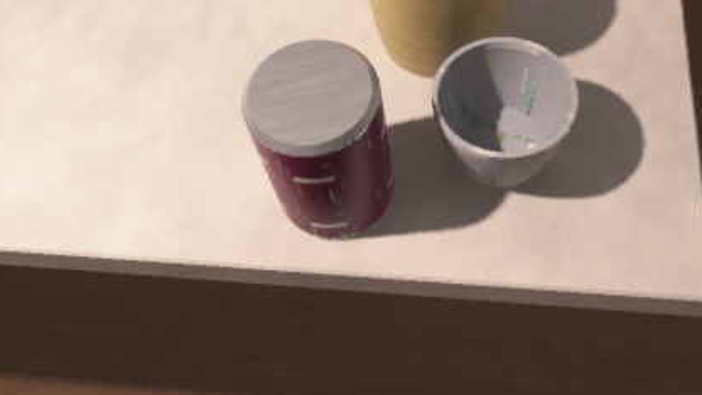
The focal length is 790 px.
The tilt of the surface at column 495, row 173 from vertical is 12 deg.
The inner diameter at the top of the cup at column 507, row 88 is 77 millimeters.
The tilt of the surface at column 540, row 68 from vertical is 8 deg.
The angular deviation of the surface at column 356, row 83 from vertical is 90 deg.
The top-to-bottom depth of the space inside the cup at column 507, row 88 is 54 millimeters.
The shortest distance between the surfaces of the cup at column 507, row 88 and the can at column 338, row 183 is 28 millimeters.
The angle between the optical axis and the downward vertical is 27 deg.
